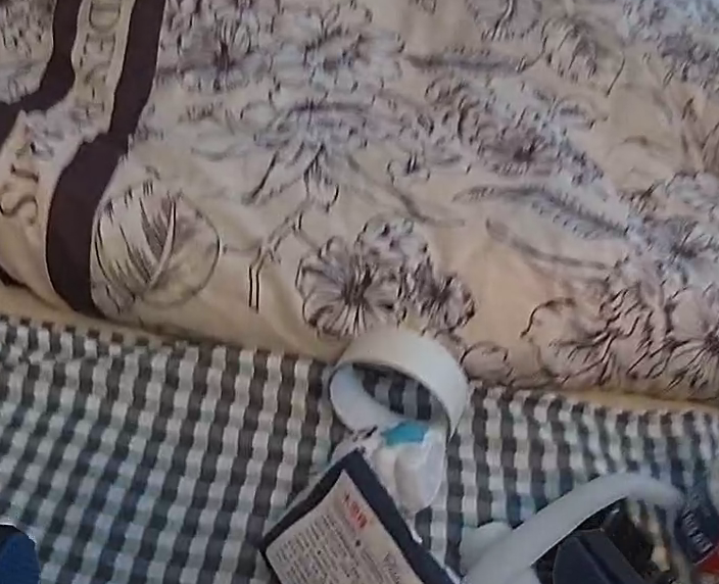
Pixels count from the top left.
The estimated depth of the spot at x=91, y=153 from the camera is 42.9 centimeters.
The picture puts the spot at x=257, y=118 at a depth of 53.1 centimeters.
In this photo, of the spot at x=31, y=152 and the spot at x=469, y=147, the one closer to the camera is the spot at x=31, y=152.
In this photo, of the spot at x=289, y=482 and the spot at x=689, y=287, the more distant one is the spot at x=689, y=287.
